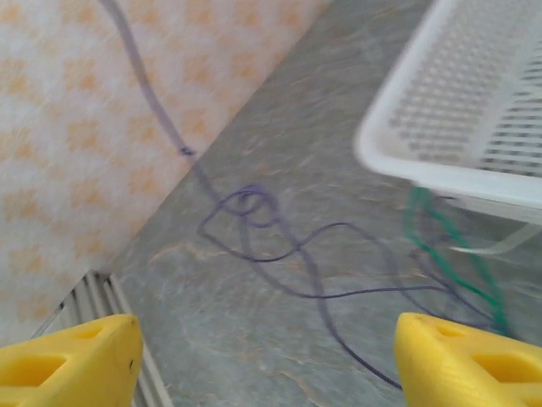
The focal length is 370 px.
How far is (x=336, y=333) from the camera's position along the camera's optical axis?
31.4cm

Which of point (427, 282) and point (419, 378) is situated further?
point (427, 282)

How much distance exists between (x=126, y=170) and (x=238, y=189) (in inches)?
9.34

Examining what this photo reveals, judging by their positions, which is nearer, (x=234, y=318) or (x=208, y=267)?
(x=234, y=318)

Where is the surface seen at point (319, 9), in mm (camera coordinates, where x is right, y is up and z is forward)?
(99, 395, 739)

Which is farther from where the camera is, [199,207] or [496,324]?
[199,207]

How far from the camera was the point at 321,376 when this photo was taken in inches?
11.86

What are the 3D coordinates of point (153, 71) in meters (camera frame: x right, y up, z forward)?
(-0.196, 0.221, 0.605)

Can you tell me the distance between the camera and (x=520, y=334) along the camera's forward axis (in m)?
0.239

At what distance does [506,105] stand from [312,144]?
0.716 feet

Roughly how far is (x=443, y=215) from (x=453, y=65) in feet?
0.418

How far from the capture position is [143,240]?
1.972 feet

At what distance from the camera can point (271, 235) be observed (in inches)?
16.85

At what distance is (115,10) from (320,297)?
0.516m

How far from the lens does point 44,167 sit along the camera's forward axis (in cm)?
56.4

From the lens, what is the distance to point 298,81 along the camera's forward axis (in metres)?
0.593

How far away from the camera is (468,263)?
282 mm

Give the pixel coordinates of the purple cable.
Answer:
[272, 252]
